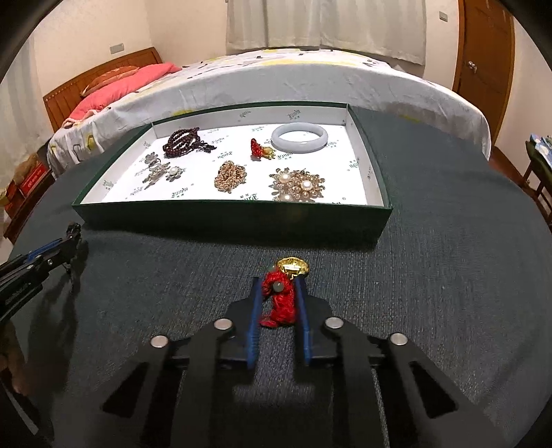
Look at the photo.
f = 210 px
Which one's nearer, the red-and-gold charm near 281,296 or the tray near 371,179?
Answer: red-and-gold charm
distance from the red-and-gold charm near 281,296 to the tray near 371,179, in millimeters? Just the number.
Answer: 117
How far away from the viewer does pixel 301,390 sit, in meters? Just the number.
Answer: 0.088
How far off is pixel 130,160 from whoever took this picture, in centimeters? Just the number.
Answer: 25.7
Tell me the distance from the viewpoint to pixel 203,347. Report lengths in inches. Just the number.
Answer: 2.5
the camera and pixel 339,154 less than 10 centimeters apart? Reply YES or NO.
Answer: NO
